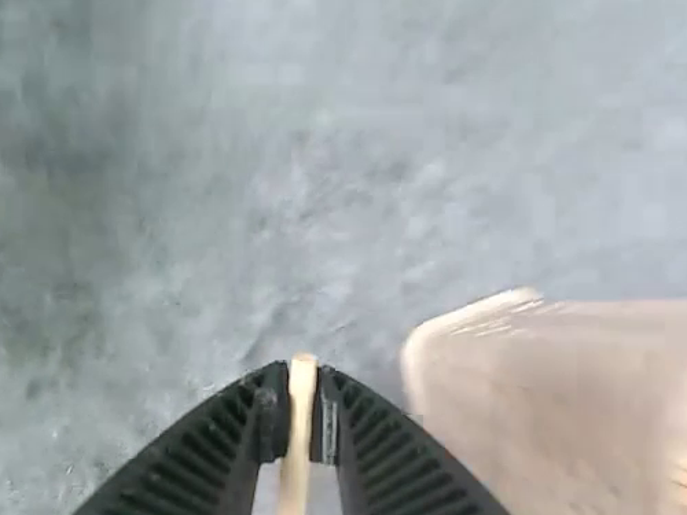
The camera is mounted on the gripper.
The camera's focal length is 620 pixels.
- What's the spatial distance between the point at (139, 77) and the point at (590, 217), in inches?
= 8.8
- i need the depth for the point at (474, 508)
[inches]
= 3.6
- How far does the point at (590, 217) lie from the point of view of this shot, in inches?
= 12.5
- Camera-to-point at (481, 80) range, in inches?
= 12.0
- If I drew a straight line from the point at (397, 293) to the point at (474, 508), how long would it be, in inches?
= 7.7
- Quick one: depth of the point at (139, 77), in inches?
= 10.2
